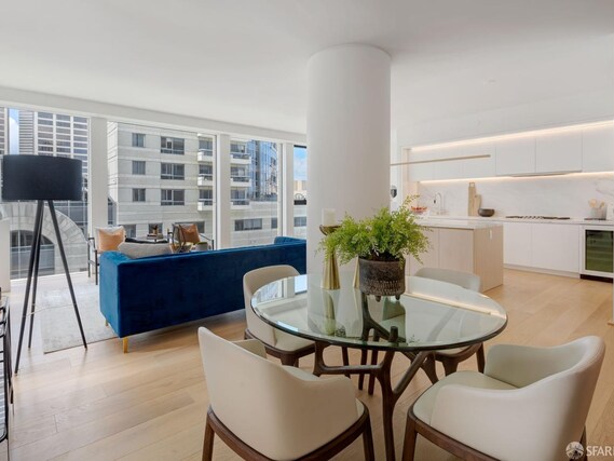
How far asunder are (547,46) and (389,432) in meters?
3.95

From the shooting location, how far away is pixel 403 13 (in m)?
3.02

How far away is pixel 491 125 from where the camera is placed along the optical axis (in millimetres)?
6344

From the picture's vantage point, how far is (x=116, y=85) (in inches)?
187

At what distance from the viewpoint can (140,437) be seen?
1829 millimetres

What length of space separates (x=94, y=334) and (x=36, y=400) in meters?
1.11

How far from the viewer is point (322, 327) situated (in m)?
1.52

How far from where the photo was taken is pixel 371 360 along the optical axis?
8.41 ft

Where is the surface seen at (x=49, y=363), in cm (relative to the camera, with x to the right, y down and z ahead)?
(-193, 99, 264)

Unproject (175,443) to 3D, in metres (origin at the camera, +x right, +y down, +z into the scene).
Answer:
(-0.66, 1.06, 1.79)

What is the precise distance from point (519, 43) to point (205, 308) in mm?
3908

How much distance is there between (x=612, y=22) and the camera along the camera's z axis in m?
3.25

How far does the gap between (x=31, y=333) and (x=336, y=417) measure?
9.75ft

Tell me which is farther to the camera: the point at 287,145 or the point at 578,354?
the point at 287,145

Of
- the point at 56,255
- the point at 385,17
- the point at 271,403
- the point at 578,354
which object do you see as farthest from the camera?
the point at 56,255

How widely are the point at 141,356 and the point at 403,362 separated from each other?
6.57 feet

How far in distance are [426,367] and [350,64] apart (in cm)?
287

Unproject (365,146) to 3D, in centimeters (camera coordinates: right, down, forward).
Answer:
(58, -84, 364)

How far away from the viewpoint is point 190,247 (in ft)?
16.5

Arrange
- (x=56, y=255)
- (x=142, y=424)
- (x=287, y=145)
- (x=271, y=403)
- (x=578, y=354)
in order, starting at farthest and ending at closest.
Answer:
1. (x=287, y=145)
2. (x=56, y=255)
3. (x=142, y=424)
4. (x=578, y=354)
5. (x=271, y=403)

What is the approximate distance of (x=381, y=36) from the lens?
3.43 meters

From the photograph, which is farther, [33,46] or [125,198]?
[125,198]

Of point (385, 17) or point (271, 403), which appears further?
point (385, 17)
